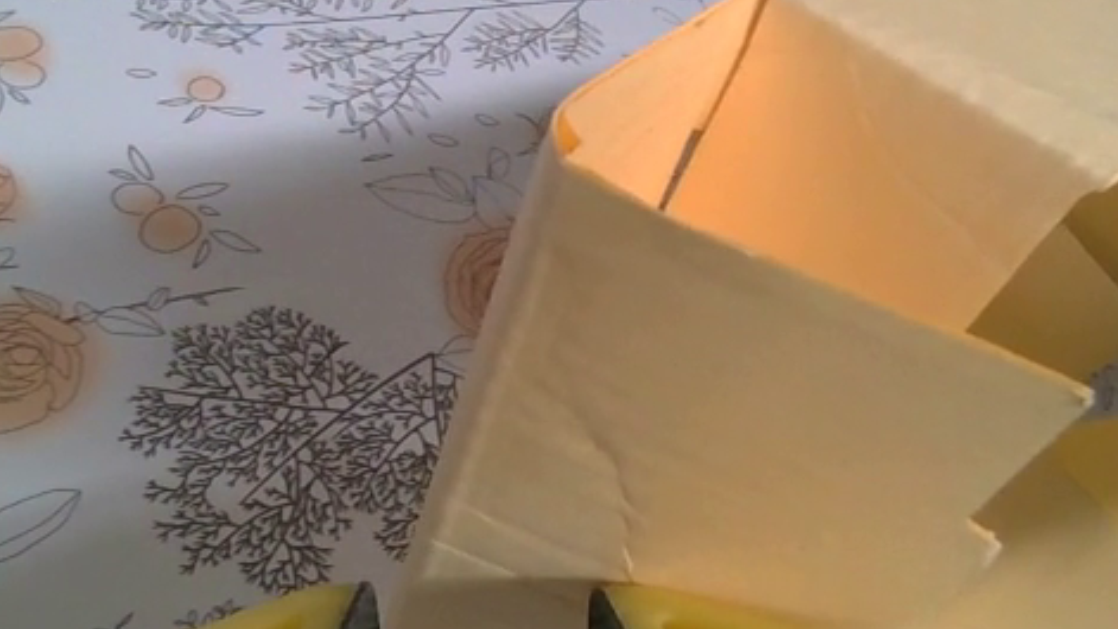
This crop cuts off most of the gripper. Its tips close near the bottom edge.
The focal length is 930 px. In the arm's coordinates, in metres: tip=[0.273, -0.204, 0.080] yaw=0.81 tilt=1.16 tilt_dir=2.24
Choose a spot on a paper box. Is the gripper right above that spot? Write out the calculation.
Paper box: at (772, 359)
Spot straight below the gripper: (488, 627)
Offset right in the picture ≈ 0.010 m
Offset up in the picture ≈ 0.007 m
Picture right, in the arm's axes = (cos(yaw), sin(yaw)) = (cos(0.81), sin(0.81)) = (0.689, 0.724)
Picture up, in the arm's axes = (-sin(yaw), cos(yaw)) = (-0.724, 0.689)
Move = offset right * picture right + offset up * picture up = 0.010 * (0.689, 0.724) + 0.007 * (-0.724, 0.689) = (0.002, 0.012) m
Goal = tip + move = (0.273, -0.204) + (0.002, 0.012) = (0.275, -0.192) m
Length of the move = sqrt(0.002^2 + 0.012^2) = 0.012 m
Lined up (within 0.02 m)? 0.012 < 0.02, so yes
